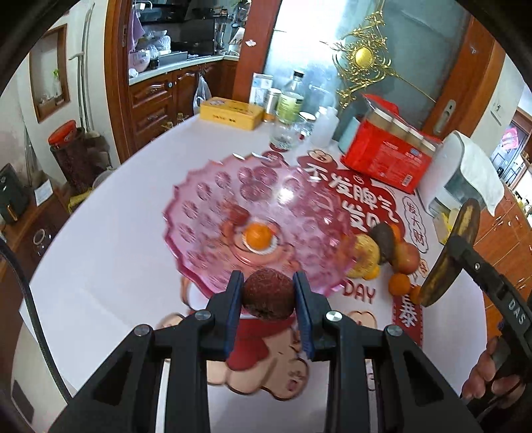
Operator: Is a finger opening of 1 in wide enough for the small orange tangerine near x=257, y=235?
Robot: no
Operator: If the small dark red fruit near x=268, y=296 is the reference, is the small orange tangerine closer to the camera or farther away?
Robot: farther
